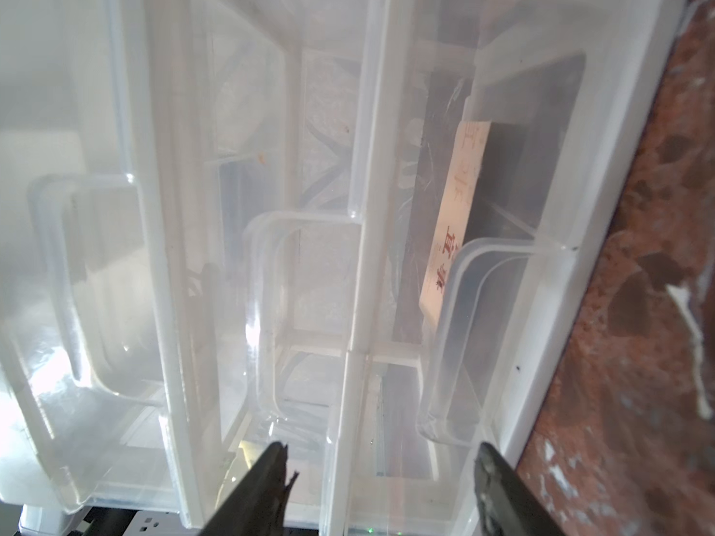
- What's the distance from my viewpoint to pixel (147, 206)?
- 8.5 cm
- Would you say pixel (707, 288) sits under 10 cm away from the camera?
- yes
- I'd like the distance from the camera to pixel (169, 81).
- 8.1 cm
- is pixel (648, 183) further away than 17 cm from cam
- no
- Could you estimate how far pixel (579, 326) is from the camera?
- 10.2 cm
